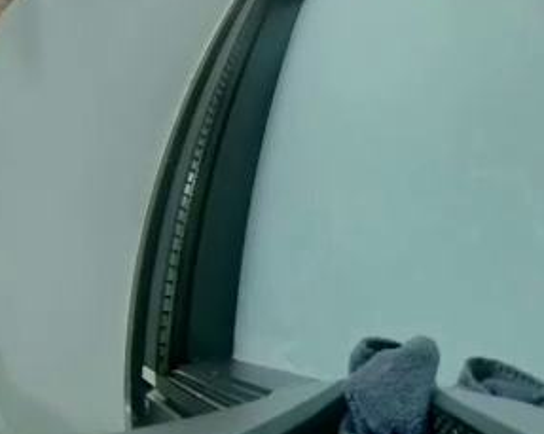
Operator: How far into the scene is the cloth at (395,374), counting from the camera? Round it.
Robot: ~8 cm.
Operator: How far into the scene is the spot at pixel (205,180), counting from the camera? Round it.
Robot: ~33 cm.
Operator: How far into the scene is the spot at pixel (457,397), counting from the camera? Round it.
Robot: ~7 cm.
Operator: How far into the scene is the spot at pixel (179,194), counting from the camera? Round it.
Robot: ~32 cm.
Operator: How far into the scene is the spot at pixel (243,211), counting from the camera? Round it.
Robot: ~36 cm.
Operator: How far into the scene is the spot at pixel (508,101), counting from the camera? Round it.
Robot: ~16 cm.
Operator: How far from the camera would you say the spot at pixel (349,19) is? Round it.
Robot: ~36 cm.
